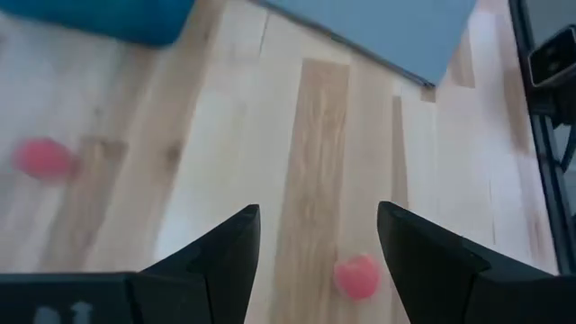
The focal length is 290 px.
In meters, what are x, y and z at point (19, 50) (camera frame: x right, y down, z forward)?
(-0.242, -0.101, 0.257)

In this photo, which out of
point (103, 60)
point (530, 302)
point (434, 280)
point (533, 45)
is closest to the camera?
point (530, 302)

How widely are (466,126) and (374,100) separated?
3.64 inches

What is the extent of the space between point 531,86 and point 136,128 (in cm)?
38.3

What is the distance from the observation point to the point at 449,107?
0.284 metres

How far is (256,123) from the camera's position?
0.257 metres

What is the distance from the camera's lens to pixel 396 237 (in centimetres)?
9.0

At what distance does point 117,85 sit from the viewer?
25.5 centimetres

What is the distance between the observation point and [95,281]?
3.5 centimetres

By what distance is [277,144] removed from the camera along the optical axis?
0.829ft

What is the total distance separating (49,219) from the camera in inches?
8.41

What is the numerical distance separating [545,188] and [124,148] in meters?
0.373

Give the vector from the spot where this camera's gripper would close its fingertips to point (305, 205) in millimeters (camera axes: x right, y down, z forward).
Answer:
(2, 14, 128)

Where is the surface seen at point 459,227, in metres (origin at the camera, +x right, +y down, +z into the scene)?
(0.142, 0.053, 0.244)

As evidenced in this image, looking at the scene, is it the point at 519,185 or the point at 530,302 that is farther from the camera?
the point at 519,185

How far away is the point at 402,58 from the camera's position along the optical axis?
0.294m

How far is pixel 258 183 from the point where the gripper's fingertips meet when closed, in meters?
0.135

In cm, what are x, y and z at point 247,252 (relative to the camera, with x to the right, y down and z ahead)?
(-1.3, 2.6, 8.6)

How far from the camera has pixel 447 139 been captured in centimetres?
27.2

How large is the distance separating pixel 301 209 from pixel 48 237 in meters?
0.188

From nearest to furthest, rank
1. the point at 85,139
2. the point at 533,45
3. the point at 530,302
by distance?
the point at 530,302
the point at 85,139
the point at 533,45

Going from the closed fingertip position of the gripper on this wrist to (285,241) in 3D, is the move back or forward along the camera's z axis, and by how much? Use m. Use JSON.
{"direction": "forward", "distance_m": 0.117}

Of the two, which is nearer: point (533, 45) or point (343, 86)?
point (343, 86)

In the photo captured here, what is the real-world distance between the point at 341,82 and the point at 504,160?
16.9cm

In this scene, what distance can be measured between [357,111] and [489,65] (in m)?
0.164

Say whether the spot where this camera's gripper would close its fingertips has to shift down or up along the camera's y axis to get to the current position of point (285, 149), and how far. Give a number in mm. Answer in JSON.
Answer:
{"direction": "up", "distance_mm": 32}
